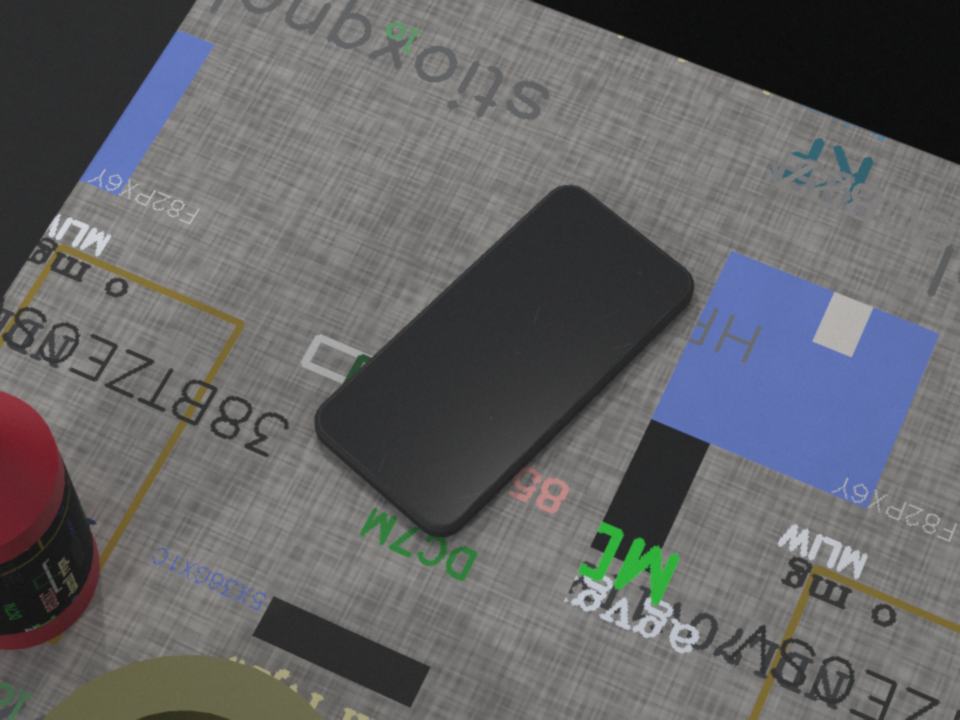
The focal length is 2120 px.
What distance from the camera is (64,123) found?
6.059 feet

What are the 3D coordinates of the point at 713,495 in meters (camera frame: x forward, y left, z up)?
(0.749, -0.082, -0.048)

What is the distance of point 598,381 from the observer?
0.760 meters

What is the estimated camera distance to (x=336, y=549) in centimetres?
73.9

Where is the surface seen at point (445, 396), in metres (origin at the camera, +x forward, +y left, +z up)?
(0.757, 0.012, -0.013)

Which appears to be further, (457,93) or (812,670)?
(457,93)

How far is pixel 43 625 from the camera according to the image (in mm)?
710

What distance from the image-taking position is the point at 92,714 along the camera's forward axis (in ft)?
2.169

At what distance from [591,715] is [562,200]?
7.77 inches

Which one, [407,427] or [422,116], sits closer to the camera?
[407,427]

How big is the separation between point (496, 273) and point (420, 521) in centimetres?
10.2

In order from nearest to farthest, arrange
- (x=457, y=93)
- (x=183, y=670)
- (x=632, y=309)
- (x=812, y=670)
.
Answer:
(x=183, y=670) → (x=812, y=670) → (x=632, y=309) → (x=457, y=93)

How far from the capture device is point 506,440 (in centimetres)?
74.9

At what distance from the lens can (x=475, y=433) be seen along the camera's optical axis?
2.461 ft

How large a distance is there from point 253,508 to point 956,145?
0.631m

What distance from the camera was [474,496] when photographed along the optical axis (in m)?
0.739

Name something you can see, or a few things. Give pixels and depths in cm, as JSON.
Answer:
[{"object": "phone", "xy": [503, 359], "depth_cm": 76.4}]

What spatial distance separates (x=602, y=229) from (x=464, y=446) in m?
0.103
